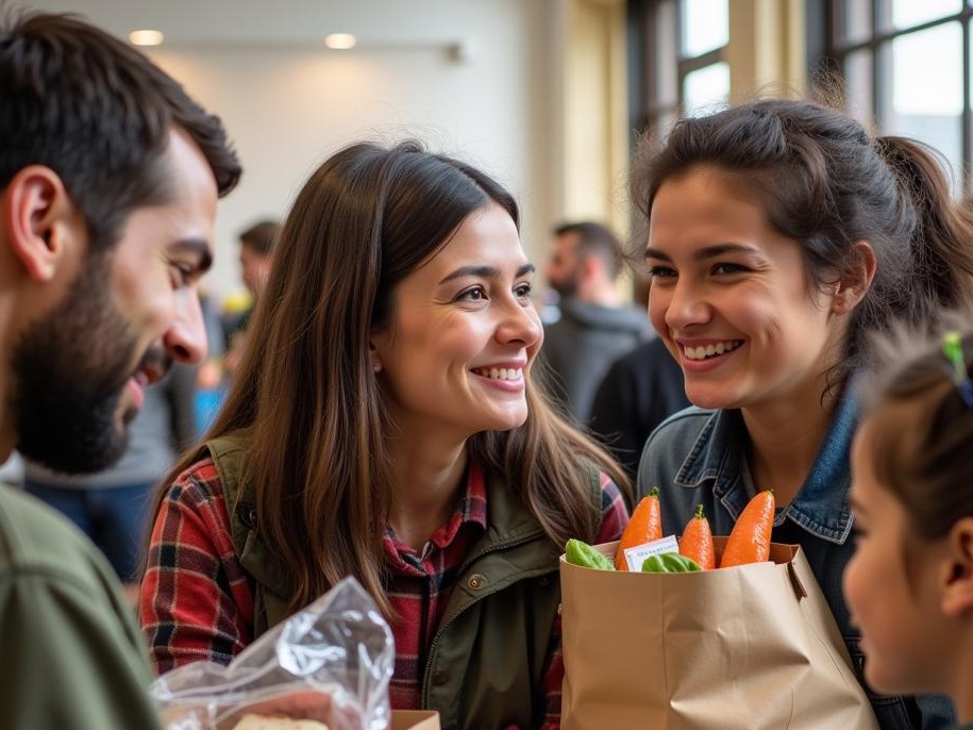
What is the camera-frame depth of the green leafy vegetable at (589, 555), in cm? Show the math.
Edges: (564, 549), (615, 567)
Physical size across the line of sight: about 5.5 cm
Apparent size = sqrt((615 - 564)^2 + (567 - 549)^2) = 54 px
Focal length: about 1390 px
Depth = focal length * physical size / apparent size = 1390 * 5.5 / 54 = 141.6 cm
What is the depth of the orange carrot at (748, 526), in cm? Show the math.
Edges: (760, 492), (750, 564)
Physical size across the line of sight: about 7.5 cm
Apparent size = sqrt((760 - 750)^2 + (564 - 492)^2) = 73 px
Depth = focal length * physical size / apparent size = 1390 * 7.5 / 73 = 142.8 cm
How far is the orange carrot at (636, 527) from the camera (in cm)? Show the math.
Edges: (656, 495), (619, 569)
Physical size across the line of sight: about 8.9 cm
Apparent size = sqrt((656 - 619)^2 + (569 - 495)^2) = 83 px
Depth = focal length * physical size / apparent size = 1390 * 8.9 / 83 = 149.0 cm
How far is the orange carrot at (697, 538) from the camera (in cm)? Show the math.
Edges: (697, 507), (705, 570)
Physical size across the line of sight: about 6.6 cm
Apparent size = sqrt((705 - 697)^2 + (570 - 507)^2) = 64 px
Depth = focal length * physical size / apparent size = 1390 * 6.6 / 64 = 143.3 cm
